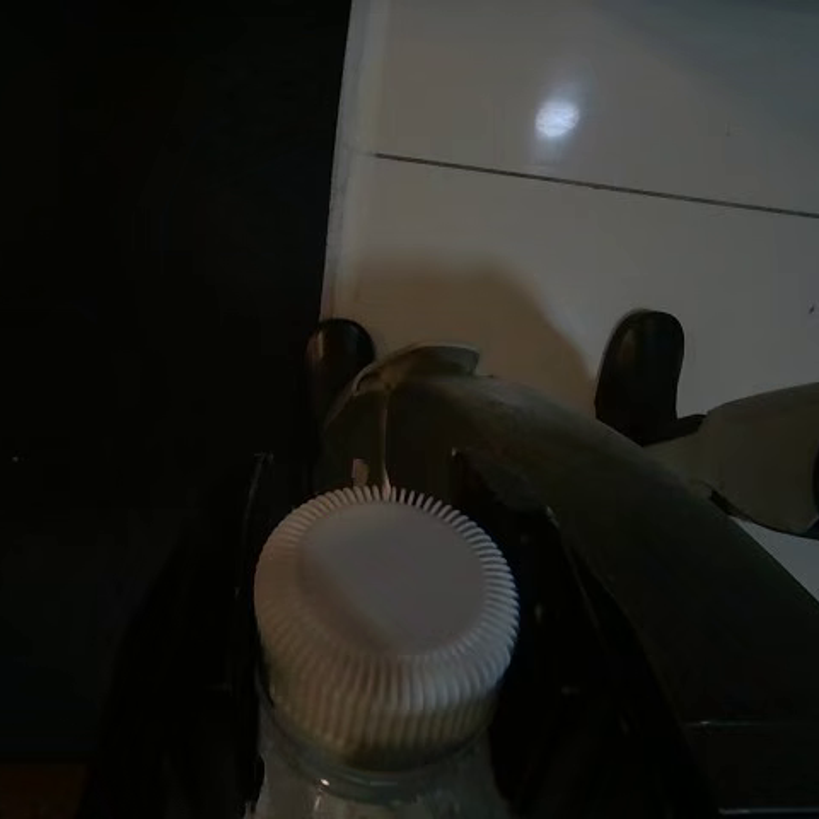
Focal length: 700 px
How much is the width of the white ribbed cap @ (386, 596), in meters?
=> 0.026
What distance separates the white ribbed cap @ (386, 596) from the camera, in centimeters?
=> 7.1
